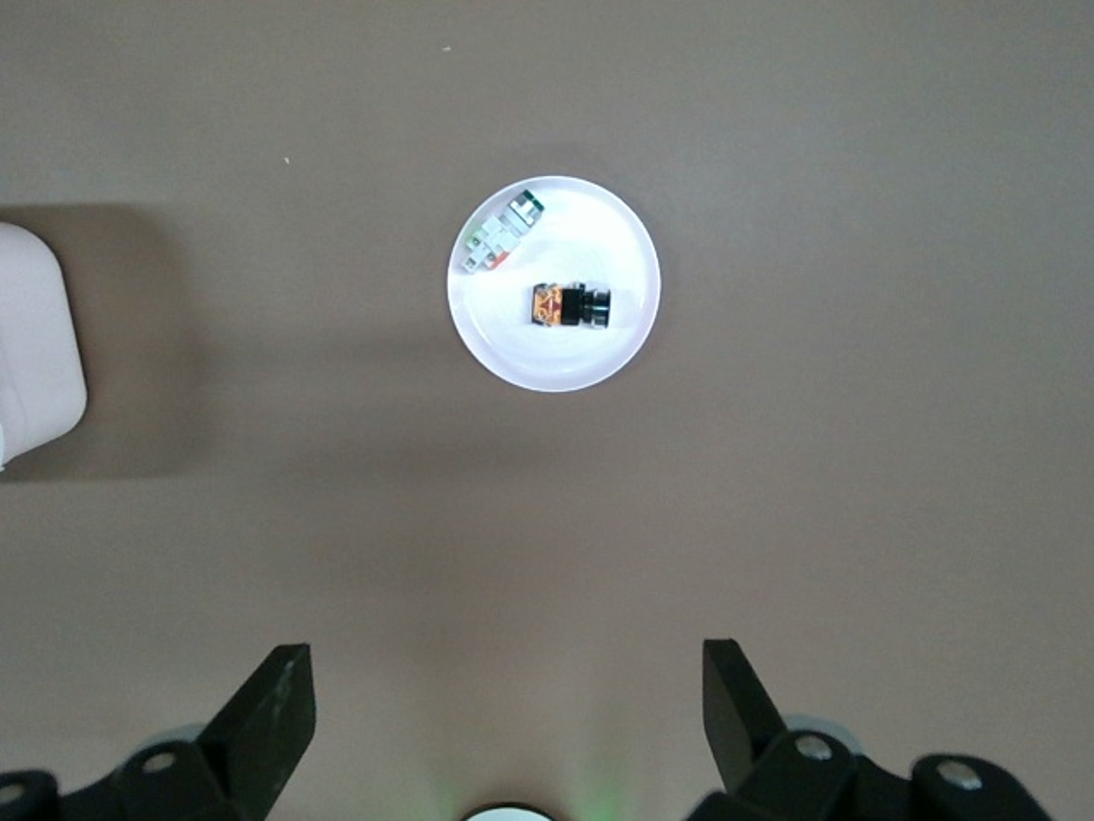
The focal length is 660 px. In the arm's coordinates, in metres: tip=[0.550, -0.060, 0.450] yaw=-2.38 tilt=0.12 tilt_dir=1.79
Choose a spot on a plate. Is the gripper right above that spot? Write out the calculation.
Plate: at (564, 368)
Where the gripper would land: (564, 371)
Error right in the picture ≈ 0.000 m
Error up in the picture ≈ 0.003 m
Picture right, in the arm's axes = (cos(yaw), sin(yaw)) = (cos(-2.38), sin(-2.38)) = (-0.724, -0.690)
Picture up, in the arm's axes = (-sin(yaw), cos(yaw)) = (0.690, -0.724)
Move = error right * picture right + error up * picture up = 0.000 * (-0.724, -0.690) + 0.003 * (0.690, -0.724) = (0.002, -0.002) m
Target = tip + move = (0.550, -0.060) + (0.002, -0.002) = (0.552, -0.062) m
Distance to move = sqrt(0.002^2 + (-0.002)^2) = 0.003 m
Lined up (within 0.02 m)? 0.003 < 0.02, so yes
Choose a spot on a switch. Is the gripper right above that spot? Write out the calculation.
Switch: at (568, 305)
Where the gripper would land: (564, 371)
Error right in the picture ≈ 0.004 m
Error up in the picture ≈ 0.061 m
Picture right, in the arm's axes = (cos(yaw), sin(yaw)) = (cos(-2.38), sin(-2.38)) = (-0.724, -0.690)
Picture up, in the arm's axes = (-sin(yaw), cos(yaw)) = (0.690, -0.724)
Move = error right * picture right + error up * picture up = 0.004 * (-0.724, -0.690) + 0.061 * (0.690, -0.724) = (0.039, -0.047) m
Target = tip + move = (0.550, -0.060) + (0.039, -0.047) = (0.589, -0.107) m
Distance to move = sqrt(0.039^2 + (-0.047)^2) = 0.061 m
Lined up (within 0.02 m)? 0.061 >= 0.02, so no
